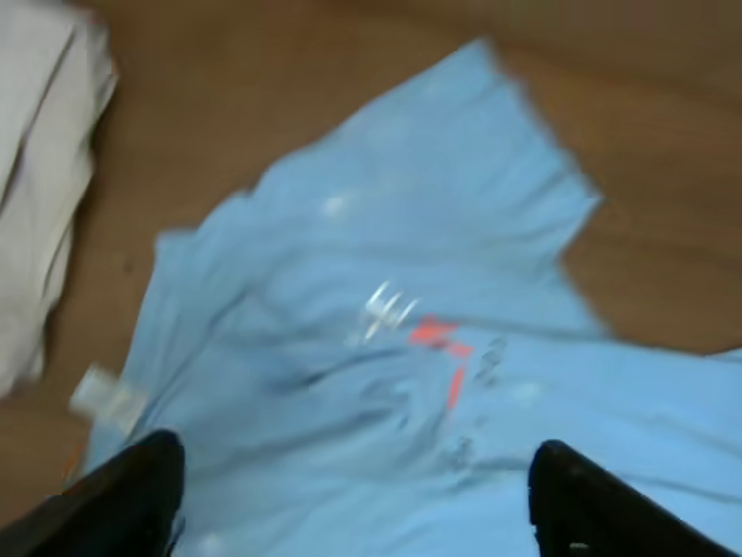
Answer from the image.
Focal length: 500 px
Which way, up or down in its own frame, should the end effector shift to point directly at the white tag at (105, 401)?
down

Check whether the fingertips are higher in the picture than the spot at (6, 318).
no

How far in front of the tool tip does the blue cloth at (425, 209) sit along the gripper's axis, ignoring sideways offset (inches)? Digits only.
12.7

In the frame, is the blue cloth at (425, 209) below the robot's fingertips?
no

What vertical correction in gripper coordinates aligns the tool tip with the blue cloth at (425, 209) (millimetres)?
57 down

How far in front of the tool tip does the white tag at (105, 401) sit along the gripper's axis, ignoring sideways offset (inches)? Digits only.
8.0

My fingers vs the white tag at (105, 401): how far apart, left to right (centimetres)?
17.6 to the left

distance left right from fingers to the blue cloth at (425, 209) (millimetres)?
54 to the right

